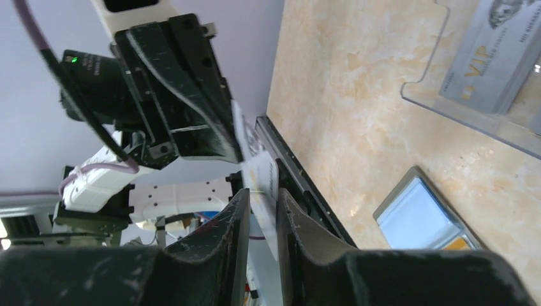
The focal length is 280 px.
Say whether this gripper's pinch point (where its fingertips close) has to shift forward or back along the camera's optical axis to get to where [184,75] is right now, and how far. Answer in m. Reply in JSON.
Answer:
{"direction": "forward", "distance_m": 0.038}

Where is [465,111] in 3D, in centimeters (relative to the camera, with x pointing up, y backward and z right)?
(4.2, -26.4, 18.9)

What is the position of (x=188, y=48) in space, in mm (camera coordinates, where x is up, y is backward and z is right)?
(76, -195, -58)

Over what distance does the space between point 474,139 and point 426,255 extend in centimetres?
28.6

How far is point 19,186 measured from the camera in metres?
0.76

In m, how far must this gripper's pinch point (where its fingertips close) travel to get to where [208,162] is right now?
0.78

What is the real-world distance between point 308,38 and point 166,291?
0.58 meters

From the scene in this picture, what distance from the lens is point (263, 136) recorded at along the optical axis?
2.676 ft

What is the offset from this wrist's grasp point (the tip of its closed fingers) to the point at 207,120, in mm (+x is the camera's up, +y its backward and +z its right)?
(41, -21, -35)

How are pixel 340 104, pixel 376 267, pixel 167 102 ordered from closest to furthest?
pixel 376 267
pixel 167 102
pixel 340 104

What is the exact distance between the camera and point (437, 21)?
28.9 centimetres

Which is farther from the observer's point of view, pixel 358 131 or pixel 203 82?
pixel 358 131

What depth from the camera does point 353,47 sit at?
0.42 m

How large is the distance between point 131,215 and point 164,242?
1.727 ft

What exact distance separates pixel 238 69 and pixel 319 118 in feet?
1.15

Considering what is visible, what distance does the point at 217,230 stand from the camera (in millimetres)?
88

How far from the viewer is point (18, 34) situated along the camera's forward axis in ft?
1.90

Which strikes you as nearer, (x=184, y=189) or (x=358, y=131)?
(x=358, y=131)

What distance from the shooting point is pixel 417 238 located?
0.31 metres

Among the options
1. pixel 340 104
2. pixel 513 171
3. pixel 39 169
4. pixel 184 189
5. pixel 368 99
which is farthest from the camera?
pixel 39 169

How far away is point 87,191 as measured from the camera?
1.320ft

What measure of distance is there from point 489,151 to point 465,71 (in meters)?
0.08

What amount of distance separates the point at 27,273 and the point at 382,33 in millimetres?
415

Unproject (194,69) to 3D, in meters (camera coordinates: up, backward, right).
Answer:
(0.059, -0.190, -0.053)

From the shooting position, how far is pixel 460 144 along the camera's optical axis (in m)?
0.27

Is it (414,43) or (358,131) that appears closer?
(414,43)

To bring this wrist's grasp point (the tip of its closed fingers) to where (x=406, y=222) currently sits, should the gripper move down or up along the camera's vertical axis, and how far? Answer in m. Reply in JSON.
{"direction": "down", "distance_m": 0.060}
